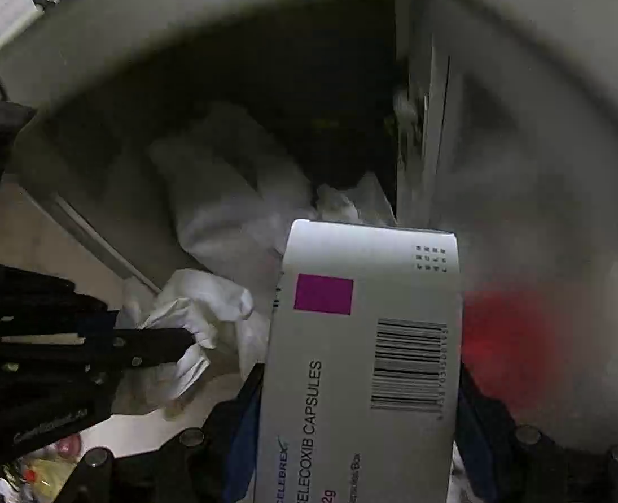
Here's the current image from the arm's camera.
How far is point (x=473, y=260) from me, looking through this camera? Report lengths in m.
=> Around 0.250 metres
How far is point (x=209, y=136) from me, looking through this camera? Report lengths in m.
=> Around 0.412 metres
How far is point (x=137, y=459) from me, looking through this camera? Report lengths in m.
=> Around 0.064 metres
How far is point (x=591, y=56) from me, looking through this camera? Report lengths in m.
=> Around 0.055 metres
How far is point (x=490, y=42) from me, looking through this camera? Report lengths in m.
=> Around 0.107 metres
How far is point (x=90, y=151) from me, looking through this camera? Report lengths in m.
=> Around 0.313 metres
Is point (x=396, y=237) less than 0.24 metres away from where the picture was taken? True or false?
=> True
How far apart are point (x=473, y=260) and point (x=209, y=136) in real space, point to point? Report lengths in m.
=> Around 0.345 metres
